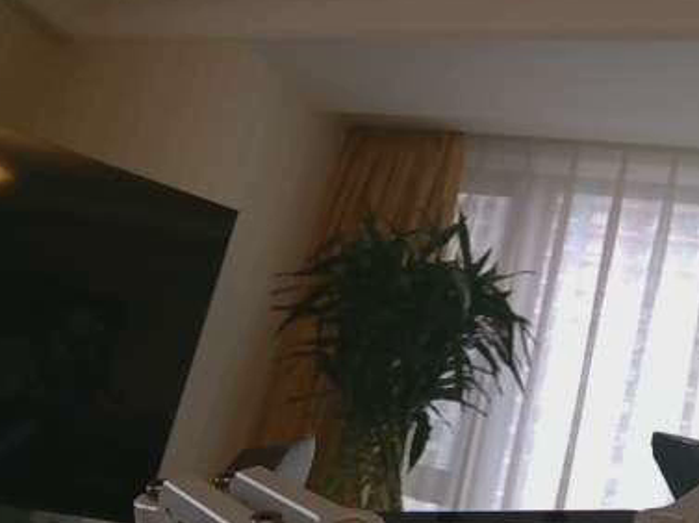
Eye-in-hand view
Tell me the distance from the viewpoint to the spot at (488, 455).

259.1 centimetres

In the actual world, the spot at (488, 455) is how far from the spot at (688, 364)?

77.6 centimetres

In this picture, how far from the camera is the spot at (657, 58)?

193.8 centimetres

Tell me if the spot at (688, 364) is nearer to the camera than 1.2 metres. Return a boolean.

False

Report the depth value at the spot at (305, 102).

285.0 centimetres

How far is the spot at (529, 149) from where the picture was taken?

286.5 centimetres

